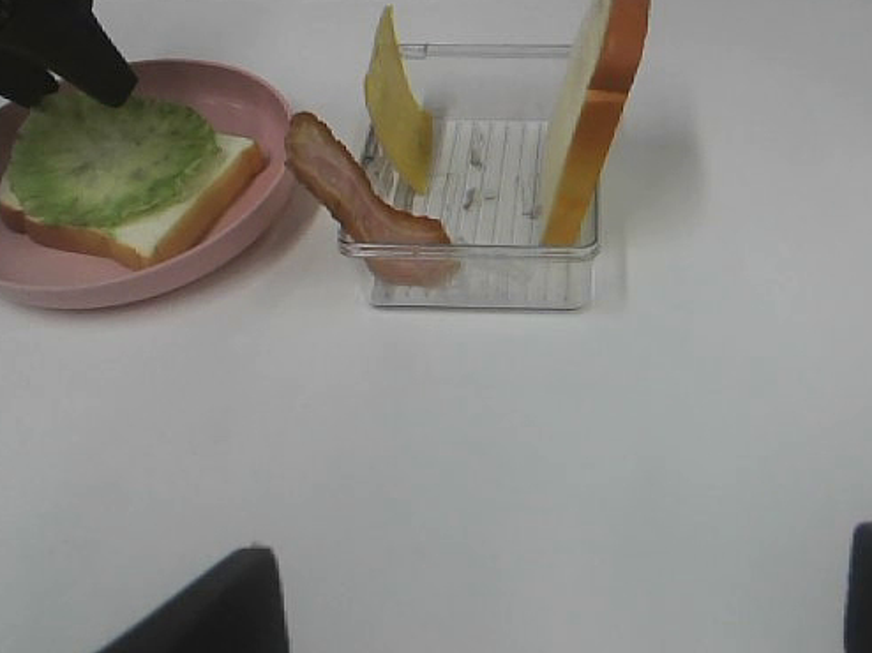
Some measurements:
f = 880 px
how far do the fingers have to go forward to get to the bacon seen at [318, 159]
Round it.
Only counting the approach direction, the bacon seen at [318, 159] is forward of the fingertip plane by 0.34 m.
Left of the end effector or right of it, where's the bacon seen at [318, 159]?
For alignment with the bacon seen at [318, 159], the direction of travel is left.
